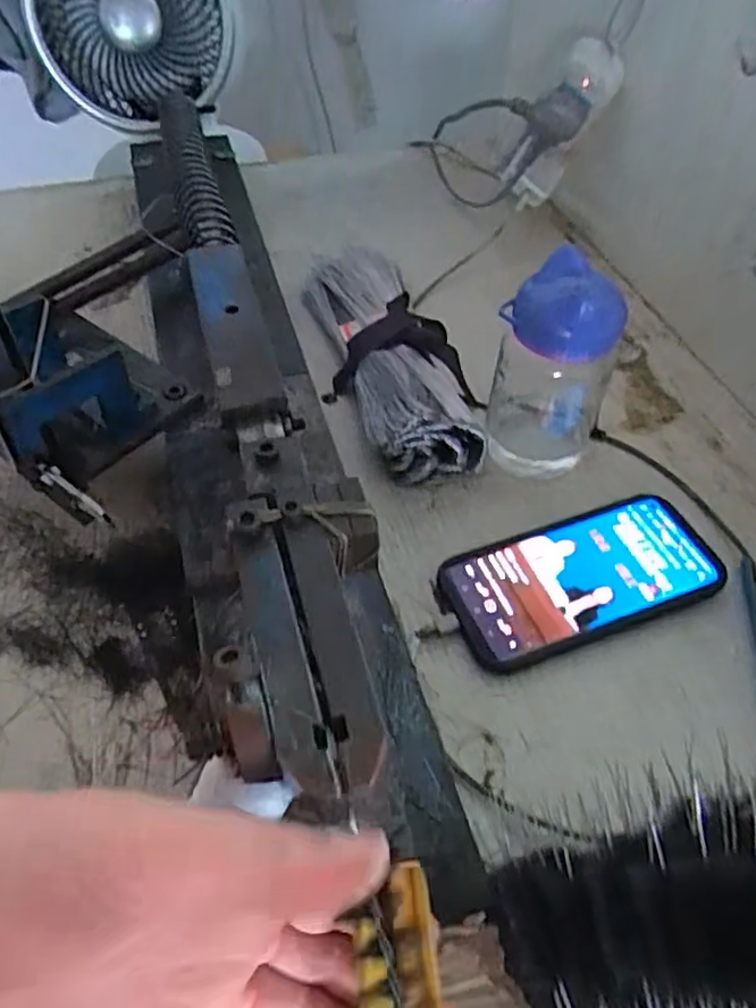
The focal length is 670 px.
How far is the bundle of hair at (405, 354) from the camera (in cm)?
52.0
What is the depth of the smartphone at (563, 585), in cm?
41.0
